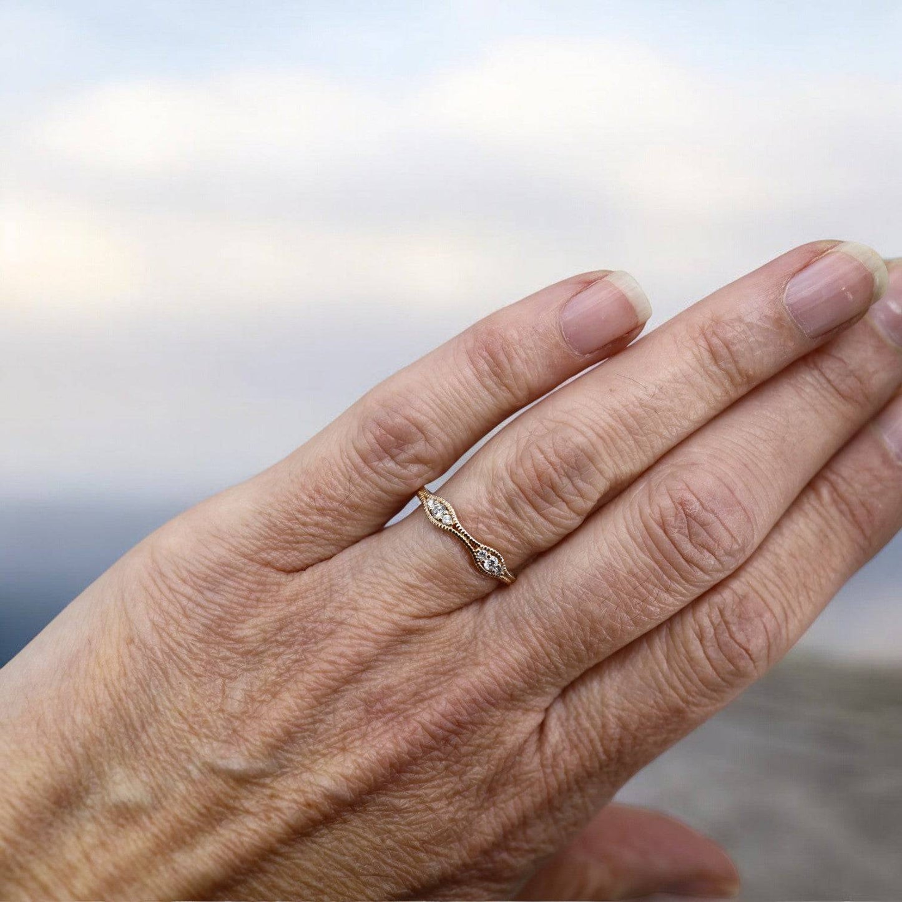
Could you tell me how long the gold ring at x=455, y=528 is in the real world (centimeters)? 1.9 cm
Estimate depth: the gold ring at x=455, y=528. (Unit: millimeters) 213 mm
